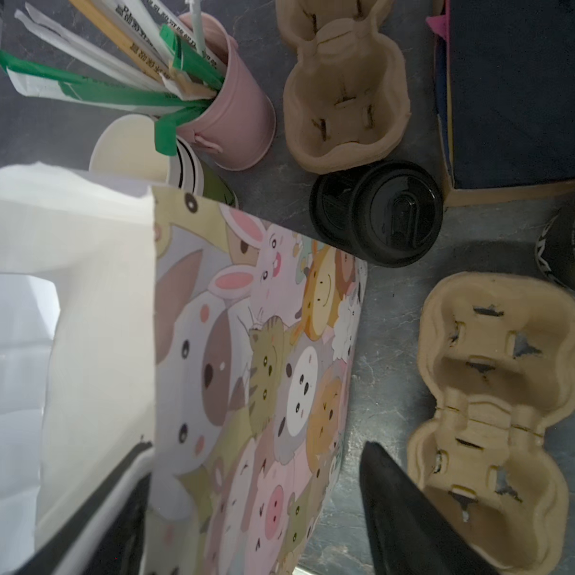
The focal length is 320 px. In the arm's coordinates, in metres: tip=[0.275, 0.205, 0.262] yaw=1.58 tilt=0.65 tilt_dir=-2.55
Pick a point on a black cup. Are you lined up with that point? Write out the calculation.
Black cup: at (377, 204)
Spot straight below the gripper: (329, 376)
Offset right in the picture ≈ 0.028 m
Offset up in the picture ≈ 0.123 m
Picture right, in the arm's axes = (cos(yaw), sin(yaw)) = (cos(1.58), sin(1.58)) = (-0.009, 1.000)
Picture up, in the arm's axes = (-sin(yaw), cos(yaw)) = (-1.000, -0.009)
Move = offset right × picture right + offset up × picture up = 0.028 × (-0.009, 1.000) + 0.123 × (-1.000, -0.009) = (-0.123, 0.027) m
Target = tip + move = (0.275, 0.205) + (-0.123, 0.027) = (0.152, 0.232) m
Length of the move = √((-0.123)² + 0.027²) = 0.126 m
Lined up (within 0.02 m)? 0.126 ≥ 0.02, so no
